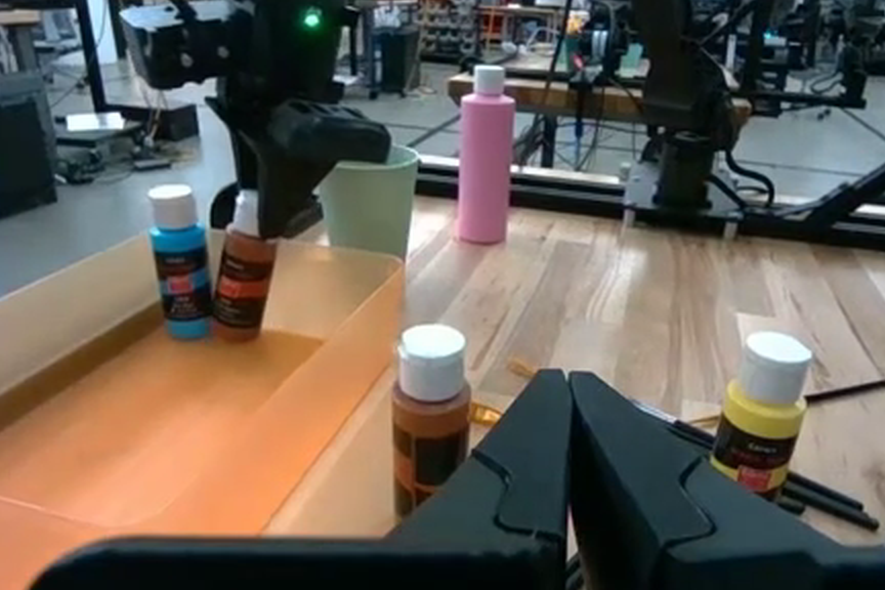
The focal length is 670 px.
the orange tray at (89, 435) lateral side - left
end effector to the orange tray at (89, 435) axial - 8 inches
